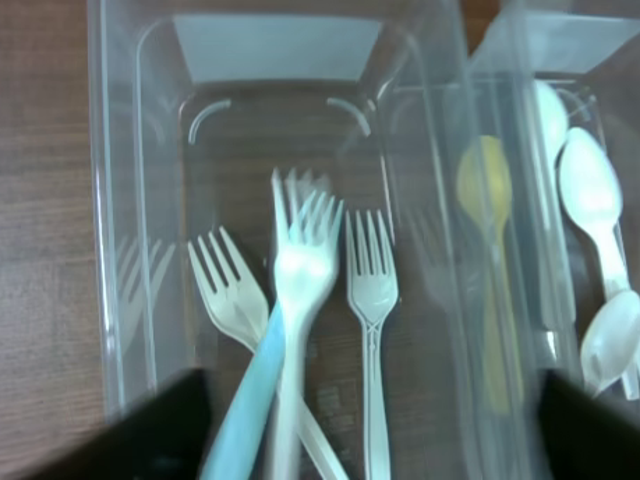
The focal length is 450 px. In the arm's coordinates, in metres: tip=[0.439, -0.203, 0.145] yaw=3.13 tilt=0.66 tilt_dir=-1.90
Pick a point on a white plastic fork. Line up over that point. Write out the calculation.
White plastic fork: at (372, 289)
Where the gripper would land: (307, 338)
Error right in the picture ≈ 0.036 m
Error up in the picture ≈ 0.026 m
Picture right, in the arm's axes = (cos(yaw), sin(yaw)) = (cos(3.13), sin(3.13)) = (-1.000, 0.012)
Picture up, in the arm's axes = (-sin(yaw), cos(yaw)) = (-0.012, -1.000)
Move = error right × picture right + error up × picture up = 0.036 × (-1.000, 0.012) + 0.026 × (-0.012, -1.000) = (-0.036, -0.026) m
New position = tip + move = (0.439, -0.203) + (-0.036, -0.026) = (0.403, -0.229) m
Length of the move = √((-0.036)² + (-0.026)²) = 0.044 m
Lined up before moving (within 0.02 m)? 0.044 ≥ 0.02, so no
